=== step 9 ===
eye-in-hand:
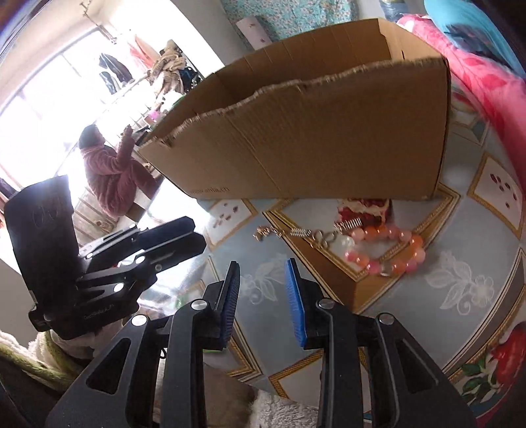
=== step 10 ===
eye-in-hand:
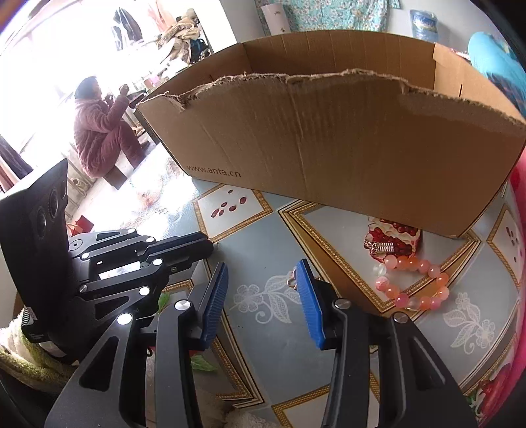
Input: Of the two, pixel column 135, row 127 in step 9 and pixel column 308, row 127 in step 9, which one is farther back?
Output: pixel column 135, row 127 in step 9
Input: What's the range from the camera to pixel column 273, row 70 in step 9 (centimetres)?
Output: 27.3 centimeters
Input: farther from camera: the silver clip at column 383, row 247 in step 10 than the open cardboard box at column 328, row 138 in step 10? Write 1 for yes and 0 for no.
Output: 1
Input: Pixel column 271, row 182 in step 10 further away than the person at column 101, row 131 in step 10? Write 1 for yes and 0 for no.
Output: 0
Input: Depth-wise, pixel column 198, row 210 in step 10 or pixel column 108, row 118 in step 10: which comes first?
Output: pixel column 198, row 210 in step 10
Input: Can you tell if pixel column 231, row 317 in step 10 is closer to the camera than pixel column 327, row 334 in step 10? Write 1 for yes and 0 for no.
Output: 0
